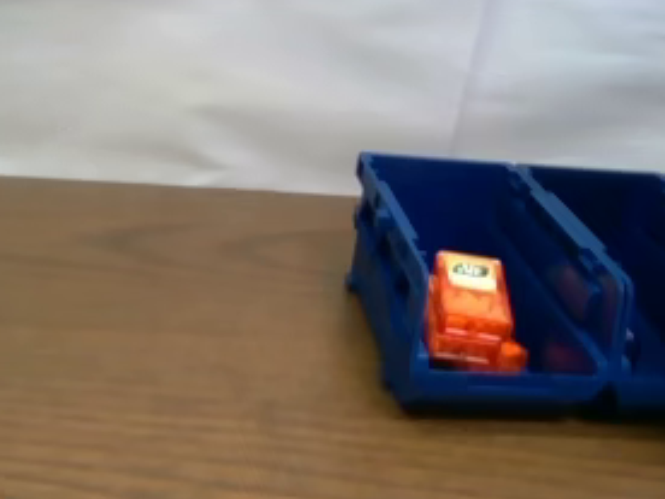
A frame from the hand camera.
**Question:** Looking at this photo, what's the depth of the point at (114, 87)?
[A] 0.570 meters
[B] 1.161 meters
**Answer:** A

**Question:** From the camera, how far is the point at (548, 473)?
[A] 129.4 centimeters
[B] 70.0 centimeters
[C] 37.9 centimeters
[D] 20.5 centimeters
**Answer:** C

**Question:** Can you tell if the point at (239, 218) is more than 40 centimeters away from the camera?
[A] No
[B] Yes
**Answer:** B

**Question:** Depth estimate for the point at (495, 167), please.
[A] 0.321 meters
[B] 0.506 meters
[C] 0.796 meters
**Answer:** B

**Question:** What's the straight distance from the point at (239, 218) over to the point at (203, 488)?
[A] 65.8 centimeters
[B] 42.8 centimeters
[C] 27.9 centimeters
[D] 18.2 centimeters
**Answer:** C

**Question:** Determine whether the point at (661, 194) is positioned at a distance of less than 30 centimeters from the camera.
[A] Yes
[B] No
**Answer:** B

